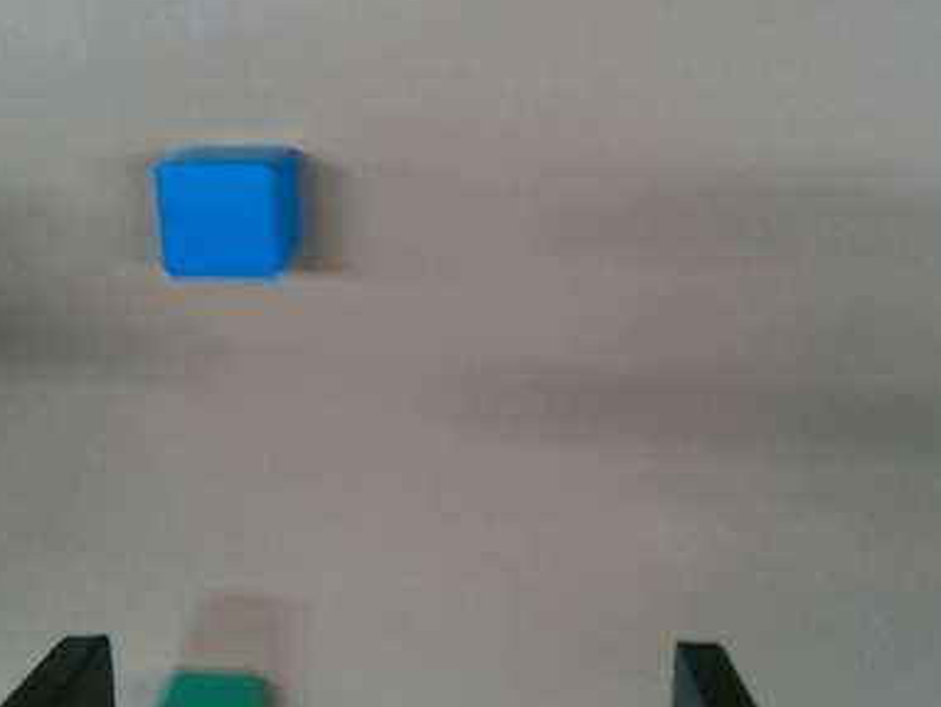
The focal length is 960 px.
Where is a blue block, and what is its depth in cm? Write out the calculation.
Location: (227, 203)
Edges: (158, 213), (301, 213)
Span in the image = 301 − 158 = 143 px
Physical span ≈ 6.1 cm
Depth = focal length × physical span / span in the image = 960 × 6.1 / 143 = 41.0 cm
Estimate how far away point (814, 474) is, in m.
0.476
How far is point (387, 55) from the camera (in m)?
0.420
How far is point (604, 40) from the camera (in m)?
0.414
